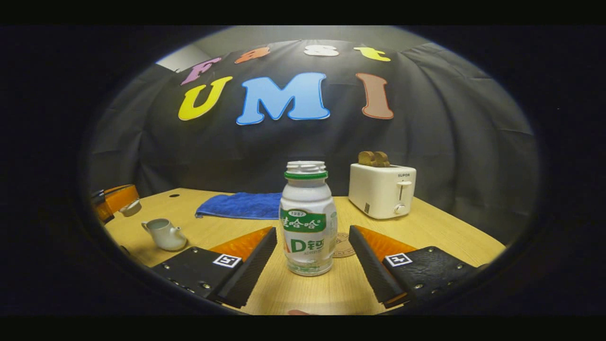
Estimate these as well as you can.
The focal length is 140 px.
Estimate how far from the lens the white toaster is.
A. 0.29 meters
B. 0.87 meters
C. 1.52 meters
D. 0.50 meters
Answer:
A
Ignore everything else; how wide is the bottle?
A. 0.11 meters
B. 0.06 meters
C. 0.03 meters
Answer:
B
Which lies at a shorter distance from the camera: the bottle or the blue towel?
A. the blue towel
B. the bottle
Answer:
B
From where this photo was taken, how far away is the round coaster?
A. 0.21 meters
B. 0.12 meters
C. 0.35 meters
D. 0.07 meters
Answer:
A
